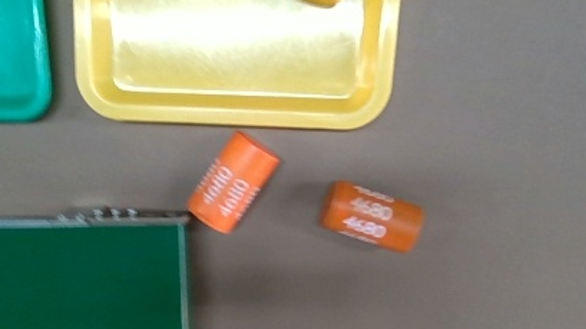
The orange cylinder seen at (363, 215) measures 0.04 m across.
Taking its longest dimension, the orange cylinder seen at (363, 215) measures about 0.08 m.
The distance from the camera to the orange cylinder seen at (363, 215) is 0.48 m.
